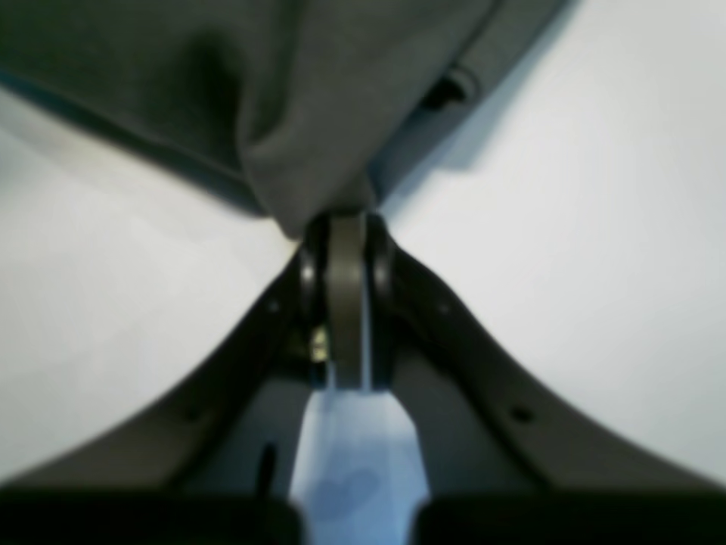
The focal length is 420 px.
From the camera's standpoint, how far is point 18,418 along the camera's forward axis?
11.3cm

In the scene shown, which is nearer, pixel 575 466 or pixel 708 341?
pixel 575 466

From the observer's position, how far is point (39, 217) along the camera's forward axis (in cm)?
10.5

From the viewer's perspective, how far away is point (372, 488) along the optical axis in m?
0.139

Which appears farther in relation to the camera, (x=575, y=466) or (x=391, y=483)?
(x=391, y=483)

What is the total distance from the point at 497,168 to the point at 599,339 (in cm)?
7.0

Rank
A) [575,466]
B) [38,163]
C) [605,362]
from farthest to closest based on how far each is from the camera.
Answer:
[605,362] > [38,163] > [575,466]

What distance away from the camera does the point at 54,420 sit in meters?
0.115

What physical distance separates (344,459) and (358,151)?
0.097 m

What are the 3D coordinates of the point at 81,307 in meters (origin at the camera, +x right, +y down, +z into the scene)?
(-0.077, 0.010, 0.111)

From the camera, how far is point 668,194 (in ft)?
0.462

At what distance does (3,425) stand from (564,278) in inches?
6.90

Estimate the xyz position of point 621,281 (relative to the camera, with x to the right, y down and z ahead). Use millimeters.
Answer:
(88, 3, 143)

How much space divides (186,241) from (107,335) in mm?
34

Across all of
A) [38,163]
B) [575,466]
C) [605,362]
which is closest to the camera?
[575,466]

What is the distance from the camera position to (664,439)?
0.509 ft

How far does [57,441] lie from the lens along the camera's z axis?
11.6cm

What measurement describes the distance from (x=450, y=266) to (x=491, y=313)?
0.022 meters

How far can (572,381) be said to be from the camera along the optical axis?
144 mm

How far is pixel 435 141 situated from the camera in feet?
0.399

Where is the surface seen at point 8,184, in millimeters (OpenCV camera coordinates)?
(-91, -23, 103)

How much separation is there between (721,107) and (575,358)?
0.096m

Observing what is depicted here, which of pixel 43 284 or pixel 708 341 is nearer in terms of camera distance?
pixel 43 284
